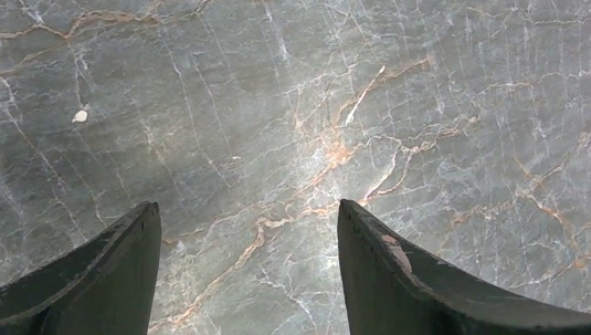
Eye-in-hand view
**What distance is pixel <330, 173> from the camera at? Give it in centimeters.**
20.7

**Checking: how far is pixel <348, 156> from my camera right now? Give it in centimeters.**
21.1

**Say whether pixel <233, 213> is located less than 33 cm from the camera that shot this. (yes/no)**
yes

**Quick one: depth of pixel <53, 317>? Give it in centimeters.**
6.7

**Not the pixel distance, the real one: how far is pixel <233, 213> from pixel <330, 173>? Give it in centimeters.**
4.8

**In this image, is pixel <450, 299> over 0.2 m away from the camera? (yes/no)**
no

